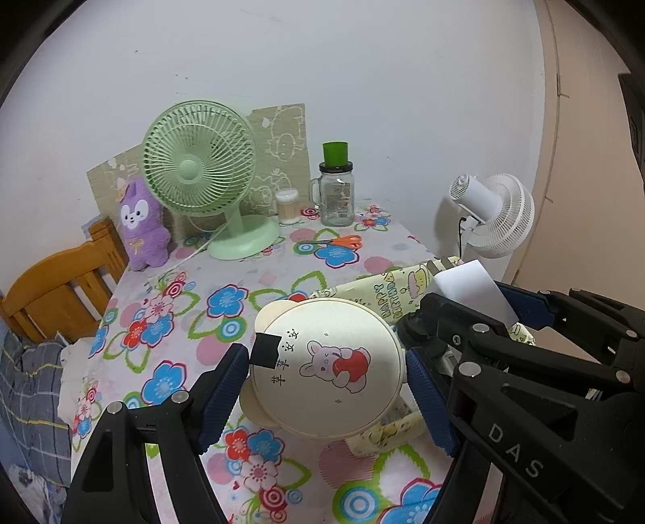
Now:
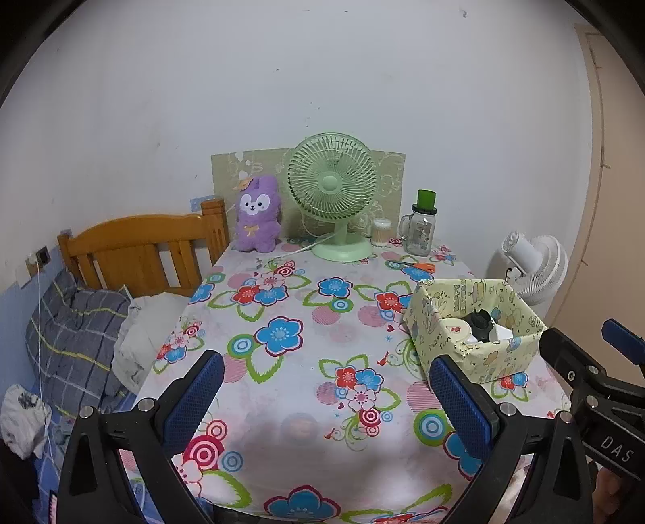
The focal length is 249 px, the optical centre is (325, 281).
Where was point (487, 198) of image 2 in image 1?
[422, 139]
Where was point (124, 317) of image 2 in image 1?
[62, 369]
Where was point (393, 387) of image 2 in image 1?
[298, 455]
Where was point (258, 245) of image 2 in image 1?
[149, 261]
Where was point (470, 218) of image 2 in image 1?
[404, 165]
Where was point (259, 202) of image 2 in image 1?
[137, 211]
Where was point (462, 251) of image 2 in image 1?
[399, 207]
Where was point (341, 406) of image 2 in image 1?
[236, 486]
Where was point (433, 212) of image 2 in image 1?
[348, 168]
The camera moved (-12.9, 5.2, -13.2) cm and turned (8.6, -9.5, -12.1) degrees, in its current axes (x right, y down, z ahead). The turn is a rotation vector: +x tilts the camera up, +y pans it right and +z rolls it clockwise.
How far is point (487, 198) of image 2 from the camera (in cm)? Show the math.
Match in image 1: (422, 139)
Lens distortion: too large to triangulate
Depth by eye ~ 72.1 cm
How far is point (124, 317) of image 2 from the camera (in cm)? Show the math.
Match in image 1: (62, 369)
Lens distortion: too large to triangulate
Depth by eye ~ 66.3 cm
